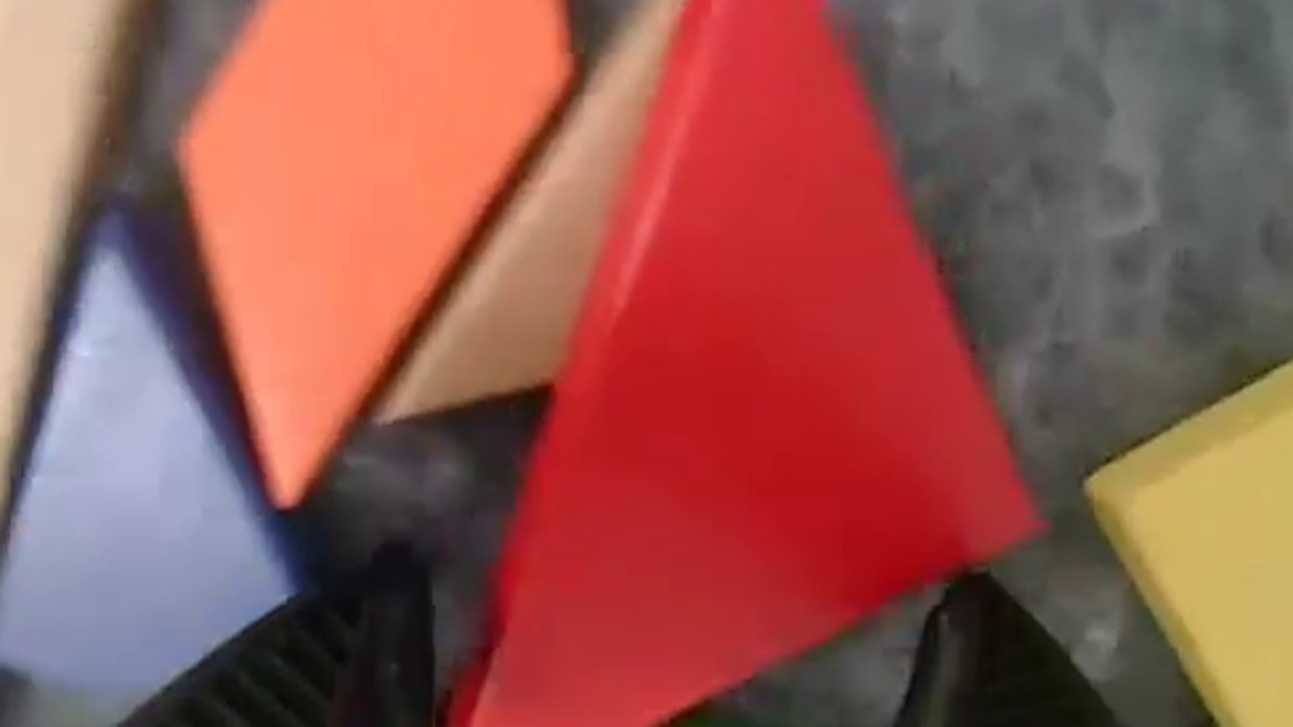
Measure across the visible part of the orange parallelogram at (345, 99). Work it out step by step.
Actual size ≈ 2.7 cm
Edges: (239, 35), (503, 194)
Apparent size = sqrt((503 - 239)^2 + (194 - 35)^2) = 308 px
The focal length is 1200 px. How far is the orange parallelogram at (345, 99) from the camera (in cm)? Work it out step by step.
Distance from the camera = focal length * actual size / apparent size = 1200 * 2.7 / 308 = 10.5 cm
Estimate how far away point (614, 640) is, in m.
0.116
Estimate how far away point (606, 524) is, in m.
0.109
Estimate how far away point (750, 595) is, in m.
0.116
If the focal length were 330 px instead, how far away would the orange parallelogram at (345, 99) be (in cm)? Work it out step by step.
Distance from the camera = focal length * actual size / apparent size = 330 * 2.7 / 308 = 2.9 cm
